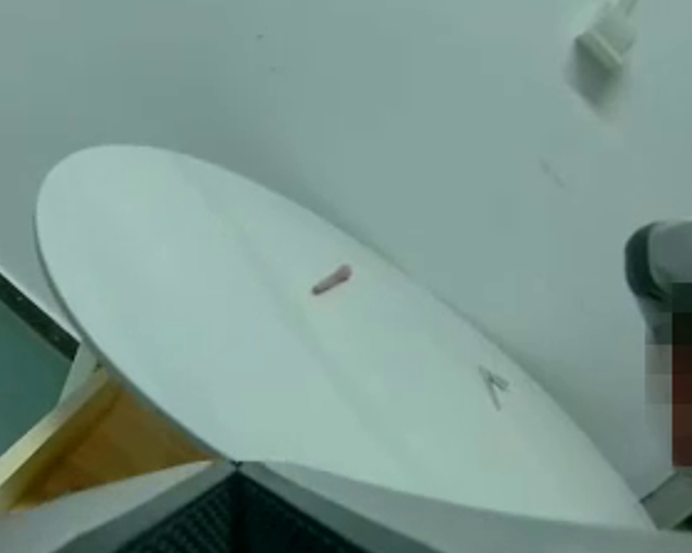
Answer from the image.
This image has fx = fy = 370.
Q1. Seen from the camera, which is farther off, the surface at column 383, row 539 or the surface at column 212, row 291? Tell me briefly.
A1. The surface at column 212, row 291 sits farther back.

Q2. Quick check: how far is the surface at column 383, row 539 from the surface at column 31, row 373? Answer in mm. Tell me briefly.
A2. roughly 1075mm

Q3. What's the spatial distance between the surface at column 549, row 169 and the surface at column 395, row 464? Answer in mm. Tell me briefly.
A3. Approximately 639mm.

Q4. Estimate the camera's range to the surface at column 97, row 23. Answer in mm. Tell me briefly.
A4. Close to 582mm.

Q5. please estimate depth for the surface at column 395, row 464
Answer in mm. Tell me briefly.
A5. Depth: 252mm.

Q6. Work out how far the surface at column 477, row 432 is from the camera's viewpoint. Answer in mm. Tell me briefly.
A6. Depth: 389mm.

